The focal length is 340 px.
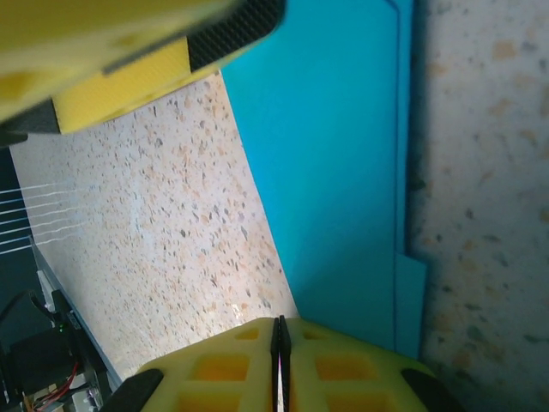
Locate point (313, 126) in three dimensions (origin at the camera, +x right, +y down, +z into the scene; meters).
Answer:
(0.008, -0.018, 0.071)

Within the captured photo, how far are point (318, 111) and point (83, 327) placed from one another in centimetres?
43.5

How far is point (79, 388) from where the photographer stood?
0.41 m

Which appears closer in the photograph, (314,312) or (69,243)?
(314,312)

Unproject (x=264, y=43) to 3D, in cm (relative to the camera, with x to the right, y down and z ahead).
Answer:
(-0.2, -3.7, 7.5)

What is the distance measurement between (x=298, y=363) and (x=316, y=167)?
0.04 m

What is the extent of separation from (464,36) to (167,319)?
6.72 inches

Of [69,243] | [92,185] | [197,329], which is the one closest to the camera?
[197,329]

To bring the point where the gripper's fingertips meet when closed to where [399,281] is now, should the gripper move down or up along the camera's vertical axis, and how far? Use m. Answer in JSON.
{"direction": "up", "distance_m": 0.021}

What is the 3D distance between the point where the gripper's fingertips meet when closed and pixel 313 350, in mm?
24

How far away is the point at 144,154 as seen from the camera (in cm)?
14.4

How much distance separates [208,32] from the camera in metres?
0.07

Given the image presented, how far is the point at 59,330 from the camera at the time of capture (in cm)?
40.1

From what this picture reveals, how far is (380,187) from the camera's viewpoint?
63mm

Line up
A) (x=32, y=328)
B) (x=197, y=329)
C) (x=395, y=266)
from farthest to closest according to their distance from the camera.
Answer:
(x=32, y=328)
(x=197, y=329)
(x=395, y=266)

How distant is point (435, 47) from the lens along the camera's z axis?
52mm

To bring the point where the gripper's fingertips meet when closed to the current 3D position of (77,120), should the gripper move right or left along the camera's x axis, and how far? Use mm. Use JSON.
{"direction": "left", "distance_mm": 50}

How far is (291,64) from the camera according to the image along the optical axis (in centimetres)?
7.1

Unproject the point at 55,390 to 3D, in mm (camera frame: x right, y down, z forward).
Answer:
(-266, 218, 401)

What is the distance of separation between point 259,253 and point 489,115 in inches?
2.67

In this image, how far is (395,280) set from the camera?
0.215 ft

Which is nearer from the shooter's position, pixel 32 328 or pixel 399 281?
pixel 399 281

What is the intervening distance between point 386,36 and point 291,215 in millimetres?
44

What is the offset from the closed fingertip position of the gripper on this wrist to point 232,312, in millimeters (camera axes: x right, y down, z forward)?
(-17, 2, 27)

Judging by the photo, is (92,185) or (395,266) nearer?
(395,266)

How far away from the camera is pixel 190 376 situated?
62mm
